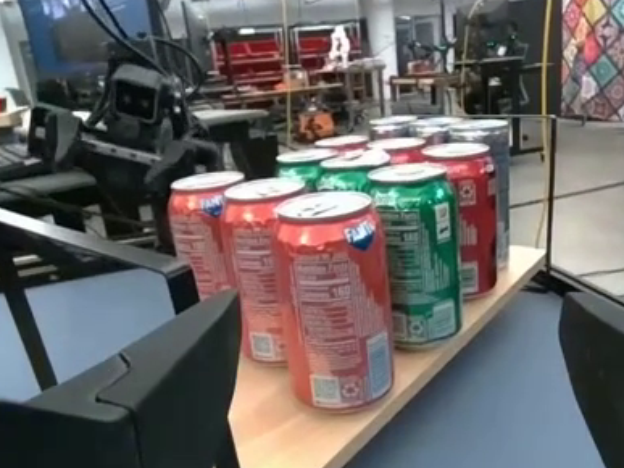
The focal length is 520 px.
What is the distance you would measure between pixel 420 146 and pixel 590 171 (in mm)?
4459

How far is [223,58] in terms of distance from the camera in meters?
4.64

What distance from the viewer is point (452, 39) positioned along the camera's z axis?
4.82 m

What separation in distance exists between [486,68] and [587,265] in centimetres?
274.9

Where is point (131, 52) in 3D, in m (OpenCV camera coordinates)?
(-0.200, -0.203, 0.598)

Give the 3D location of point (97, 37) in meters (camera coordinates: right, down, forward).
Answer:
(-0.506, -0.467, 1.277)

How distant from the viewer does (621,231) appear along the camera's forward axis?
9.706 ft

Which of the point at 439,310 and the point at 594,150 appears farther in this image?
the point at 594,150

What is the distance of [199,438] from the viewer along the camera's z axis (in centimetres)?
8.5

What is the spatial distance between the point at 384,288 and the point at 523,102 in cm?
522.1

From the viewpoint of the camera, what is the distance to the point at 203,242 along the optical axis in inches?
15.46

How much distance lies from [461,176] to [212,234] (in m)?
0.19

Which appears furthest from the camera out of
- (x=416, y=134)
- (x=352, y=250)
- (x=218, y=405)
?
(x=416, y=134)

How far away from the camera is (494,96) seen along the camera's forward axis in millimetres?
4844

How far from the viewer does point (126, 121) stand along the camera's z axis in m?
0.57

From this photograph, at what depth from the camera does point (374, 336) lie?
1.005 ft

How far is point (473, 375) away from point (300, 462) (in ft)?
0.50

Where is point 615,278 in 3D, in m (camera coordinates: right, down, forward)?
(1.482, 0.217, 2.417)

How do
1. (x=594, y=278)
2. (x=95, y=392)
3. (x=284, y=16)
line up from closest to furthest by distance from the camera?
(x=95, y=392) < (x=594, y=278) < (x=284, y=16)

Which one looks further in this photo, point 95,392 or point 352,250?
point 352,250

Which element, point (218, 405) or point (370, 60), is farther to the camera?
point (370, 60)

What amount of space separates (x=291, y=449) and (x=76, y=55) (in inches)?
54.52

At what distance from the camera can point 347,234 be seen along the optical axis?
282 millimetres
